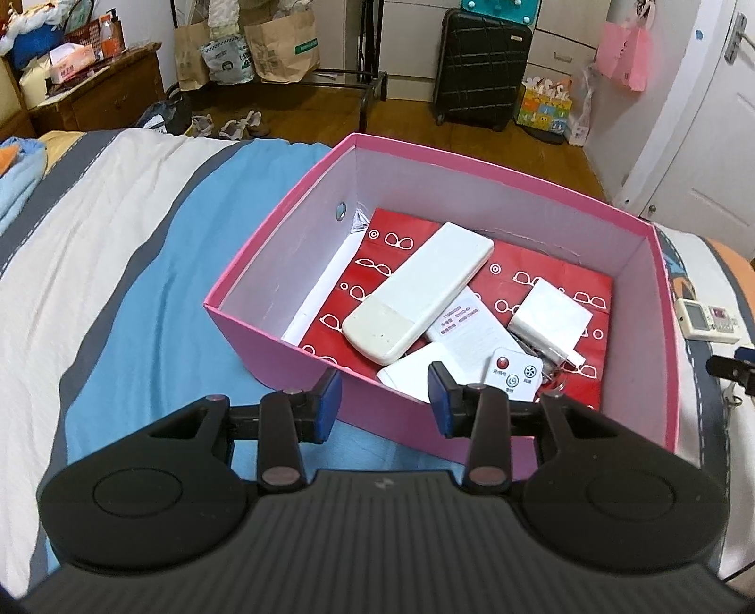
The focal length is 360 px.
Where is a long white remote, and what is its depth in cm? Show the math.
Pixel: (420, 293)
Endpoints: (397, 268), (442, 312)
Apparent size = √((442 − 397)² + (312 − 268)²) = 63 px
Real size ≈ 5.1 cm
Depth = focal length × real size / apparent size = 360 × 5.1 / 63 = 29.1 cm
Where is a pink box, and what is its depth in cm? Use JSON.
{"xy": [283, 264], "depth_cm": 25.6}
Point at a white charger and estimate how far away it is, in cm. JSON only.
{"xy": [550, 316], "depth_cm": 25.4}
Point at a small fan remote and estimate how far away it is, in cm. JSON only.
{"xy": [515, 373], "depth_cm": 23.2}
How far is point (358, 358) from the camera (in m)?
0.252
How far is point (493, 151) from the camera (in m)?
1.312
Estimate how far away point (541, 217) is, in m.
0.278
